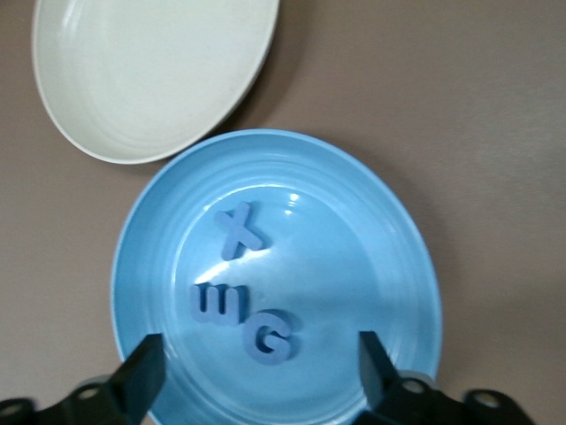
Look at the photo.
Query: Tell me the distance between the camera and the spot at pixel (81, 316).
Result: 267 millimeters
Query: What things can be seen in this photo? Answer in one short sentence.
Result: A blue plate, three blue letters, a white dish, a brownish-grey surface and two black gripper fingers are in view.
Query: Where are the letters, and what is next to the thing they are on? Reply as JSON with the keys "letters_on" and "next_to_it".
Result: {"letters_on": "blue plate", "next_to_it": "white dish"}
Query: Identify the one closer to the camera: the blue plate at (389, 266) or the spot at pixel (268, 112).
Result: the blue plate at (389, 266)
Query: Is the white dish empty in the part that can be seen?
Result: Yes, it looks empty.
